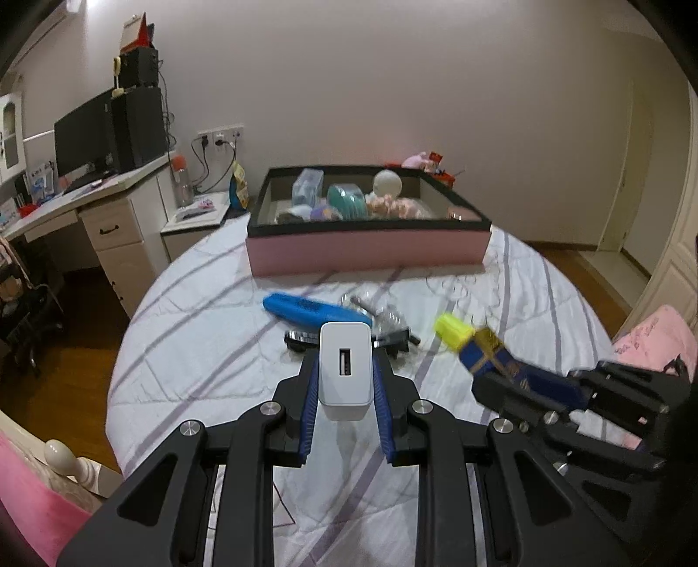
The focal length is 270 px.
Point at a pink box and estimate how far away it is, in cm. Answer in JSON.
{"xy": [437, 240], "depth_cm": 28.1}
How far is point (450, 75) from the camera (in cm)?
102.4
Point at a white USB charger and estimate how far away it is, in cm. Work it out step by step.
Location: (345, 343)
Opposite edges: (319, 371), (372, 371)
Apparent size = 372 - 319 = 53 px
Actual size ~ 2.2 cm
Depth = focal length * actual size / apparent size = 270 * 2.2 / 53 = 11.2 cm
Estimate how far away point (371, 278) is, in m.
0.278
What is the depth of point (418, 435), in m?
0.070
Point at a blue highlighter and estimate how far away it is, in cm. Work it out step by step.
Location: (304, 312)
Opposite edges: (313, 328), (320, 302)
Apparent size = sqrt((320 - 313)**2 + (328 - 302)**2) = 27 px
Actual size ~ 2.1 cm
Depth = focal length * actual size / apparent size = 270 * 2.1 / 27 = 21.0 cm
